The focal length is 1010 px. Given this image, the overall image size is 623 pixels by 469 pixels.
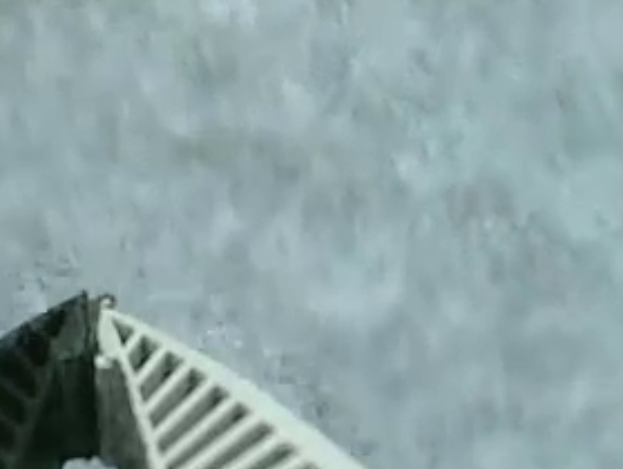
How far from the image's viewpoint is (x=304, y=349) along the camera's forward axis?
0.141m

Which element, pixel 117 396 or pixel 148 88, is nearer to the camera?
pixel 117 396

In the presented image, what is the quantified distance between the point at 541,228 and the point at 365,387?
32mm

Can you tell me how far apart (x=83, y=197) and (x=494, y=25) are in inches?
2.49

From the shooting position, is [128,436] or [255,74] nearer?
[128,436]

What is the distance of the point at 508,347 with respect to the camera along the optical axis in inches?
5.55

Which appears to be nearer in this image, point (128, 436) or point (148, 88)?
point (128, 436)

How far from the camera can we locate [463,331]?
0.141 m

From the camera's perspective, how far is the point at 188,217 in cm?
14.4

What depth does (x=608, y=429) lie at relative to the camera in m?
0.140

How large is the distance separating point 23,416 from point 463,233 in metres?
0.066

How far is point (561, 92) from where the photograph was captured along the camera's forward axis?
0.475 feet

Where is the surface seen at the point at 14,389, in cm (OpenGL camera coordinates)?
(-3.2, -1.7, -10.7)

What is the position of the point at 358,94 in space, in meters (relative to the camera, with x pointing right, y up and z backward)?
(0.007, 0.020, -0.145)

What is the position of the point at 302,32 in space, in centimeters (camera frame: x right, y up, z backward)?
(-0.1, 2.9, -14.6)

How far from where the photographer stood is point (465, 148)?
144 millimetres

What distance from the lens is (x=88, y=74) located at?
14.6 cm

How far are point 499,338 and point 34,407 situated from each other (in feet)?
0.213

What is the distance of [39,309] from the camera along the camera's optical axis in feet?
0.468

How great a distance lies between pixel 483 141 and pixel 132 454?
68mm
